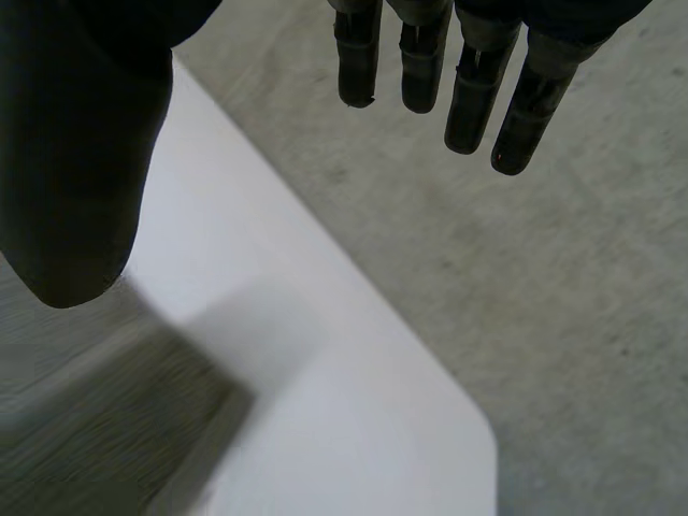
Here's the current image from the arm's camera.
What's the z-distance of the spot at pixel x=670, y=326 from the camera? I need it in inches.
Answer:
20.6
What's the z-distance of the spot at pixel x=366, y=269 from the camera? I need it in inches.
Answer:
25.3
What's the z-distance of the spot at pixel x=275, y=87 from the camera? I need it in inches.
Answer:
24.5
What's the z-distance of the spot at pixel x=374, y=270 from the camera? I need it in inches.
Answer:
25.1
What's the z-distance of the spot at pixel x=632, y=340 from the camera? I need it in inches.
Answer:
21.3
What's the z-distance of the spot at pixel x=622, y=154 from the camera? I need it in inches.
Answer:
19.5
